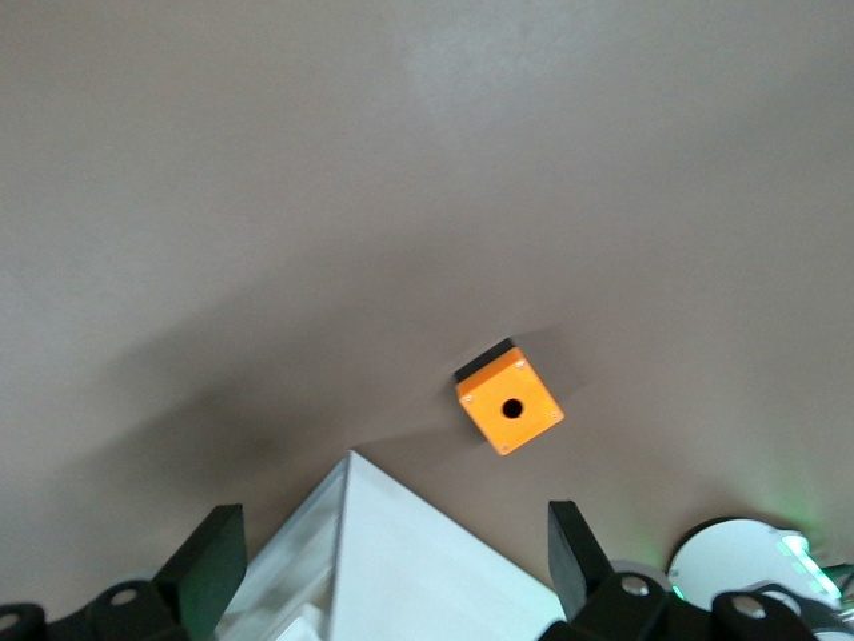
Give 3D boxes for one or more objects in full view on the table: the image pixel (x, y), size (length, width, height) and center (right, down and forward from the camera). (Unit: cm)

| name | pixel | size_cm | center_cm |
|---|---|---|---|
| orange box | [501, 391] | [8.3, 7.5, 6.1] | [7.8, 7.1, 51.8] |

